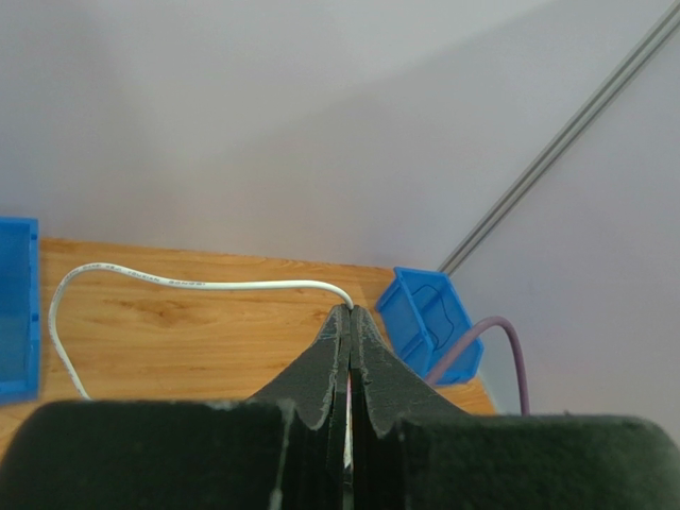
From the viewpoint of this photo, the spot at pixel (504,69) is 800 millimetres away.
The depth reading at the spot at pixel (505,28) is 739 millimetres.
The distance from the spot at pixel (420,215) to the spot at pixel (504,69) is 358 millimetres.
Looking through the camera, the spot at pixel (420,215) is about 1047 millimetres away.
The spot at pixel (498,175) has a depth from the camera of 1023 millimetres.
